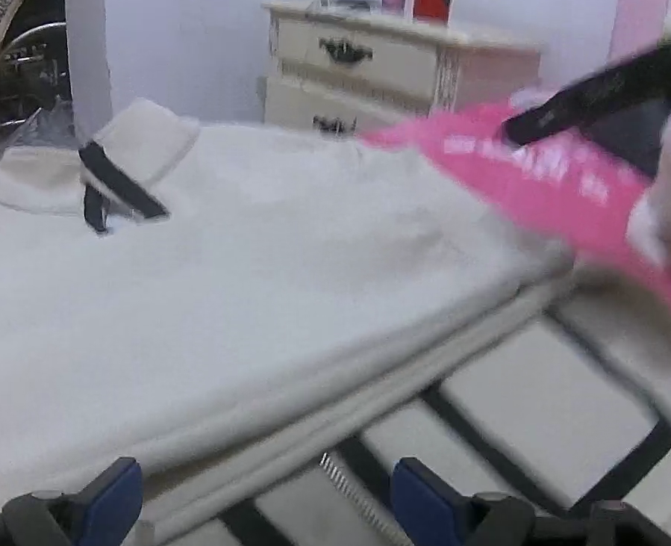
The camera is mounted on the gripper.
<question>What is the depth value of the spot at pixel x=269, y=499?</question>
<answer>around 19 centimeters</answer>
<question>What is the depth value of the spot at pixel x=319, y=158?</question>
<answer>around 44 centimeters</answer>
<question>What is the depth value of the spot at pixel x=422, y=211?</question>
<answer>around 38 centimeters</answer>
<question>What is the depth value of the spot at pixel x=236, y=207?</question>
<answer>around 34 centimeters</answer>
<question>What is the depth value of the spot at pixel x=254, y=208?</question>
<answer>around 34 centimeters</answer>
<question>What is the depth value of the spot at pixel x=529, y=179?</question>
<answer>around 51 centimeters</answer>
